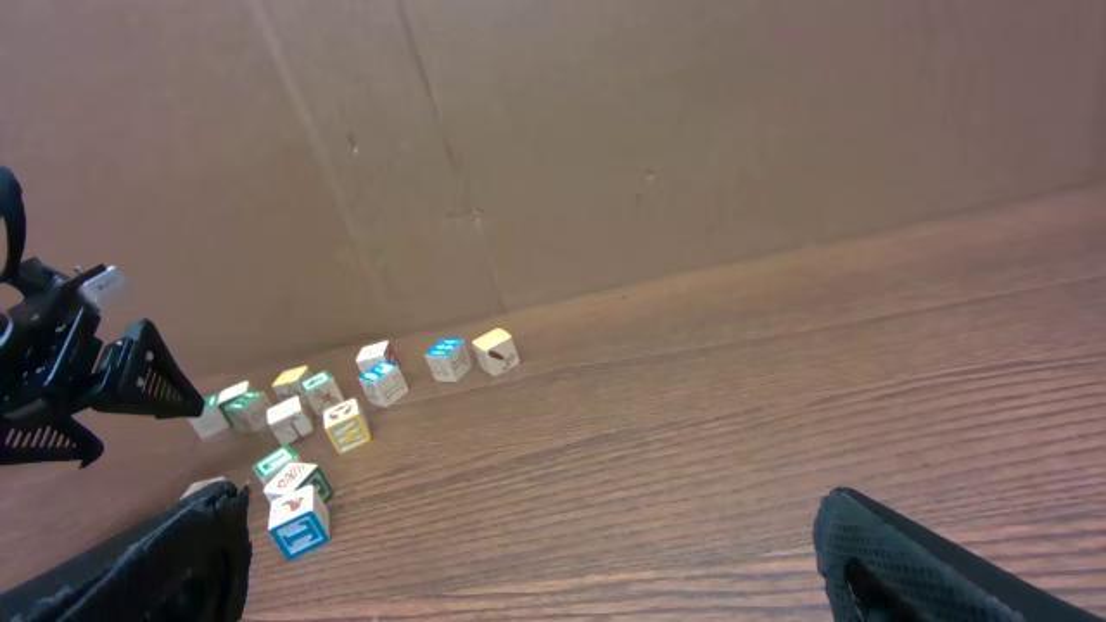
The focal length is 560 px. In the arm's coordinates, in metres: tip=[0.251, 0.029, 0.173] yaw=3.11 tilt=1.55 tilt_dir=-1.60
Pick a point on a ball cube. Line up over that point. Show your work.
Ball cube: at (446, 355)
Spot straight below the gripper: below the image
Offset right in the image ≈ -0.146 m
Offset up in the image ≈ 0.385 m
Image right, in the arm's axes = (cos(yaw), sin(yaw)) = (cos(3.11), sin(3.11)) = (-1.000, 0.032)
Image up, in the arm's axes = (-sin(yaw), cos(yaw)) = (-0.032, -1.000)
Move = offset right × image right + offset up × image up = -0.146 × (-1.000, 0.032) + 0.385 × (-0.032, -1.000) = (0.134, -0.390) m
New position = tip + move = (0.251, 0.029) + (0.134, -0.390) = (0.385, -0.361) m
Length of the move = √(0.134² + (-0.390)²) = 0.412 m
Already lined up (within 0.02 m)? 0.412 ≥ 0.02, so no
